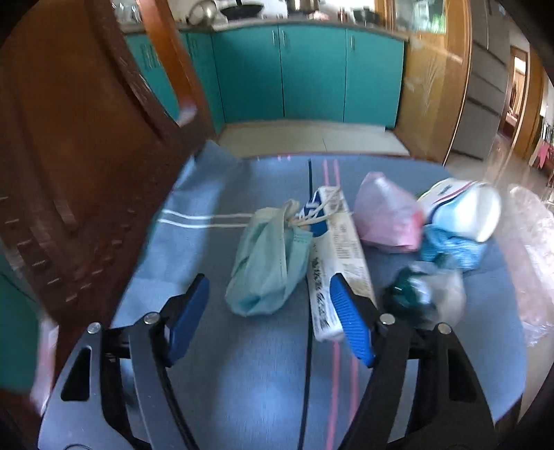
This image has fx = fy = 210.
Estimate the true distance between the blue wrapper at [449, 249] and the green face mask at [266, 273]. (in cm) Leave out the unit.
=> 16.3
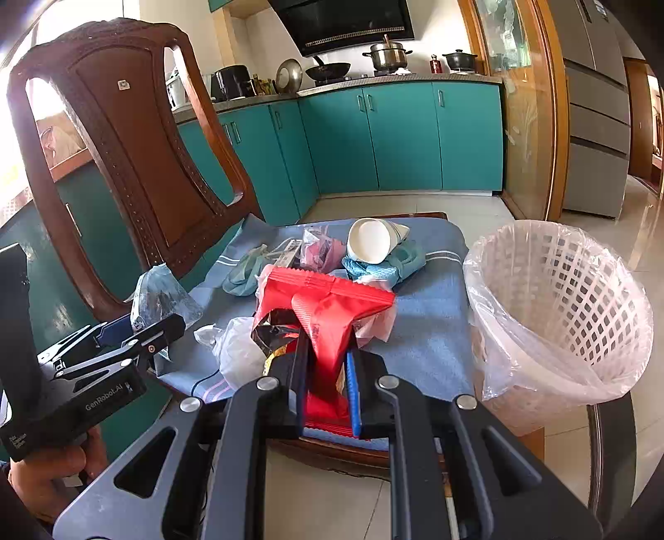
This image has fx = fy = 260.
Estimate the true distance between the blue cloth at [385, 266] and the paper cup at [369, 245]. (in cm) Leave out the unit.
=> 3.1
